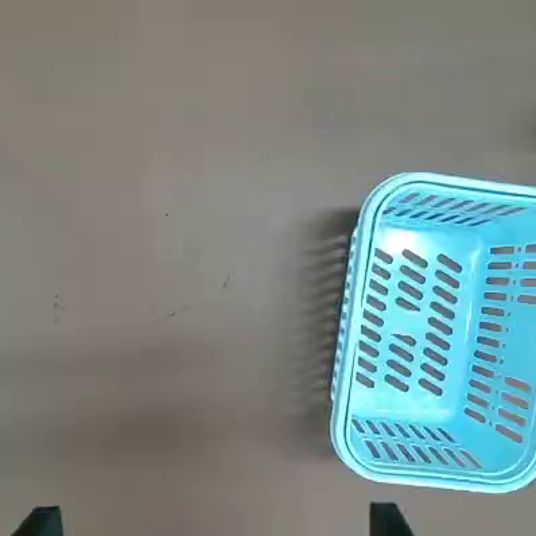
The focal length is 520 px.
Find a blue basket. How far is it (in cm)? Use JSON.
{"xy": [465, 275], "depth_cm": 59.6}
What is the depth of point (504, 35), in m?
0.577
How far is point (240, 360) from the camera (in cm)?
60.3
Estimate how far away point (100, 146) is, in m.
0.577
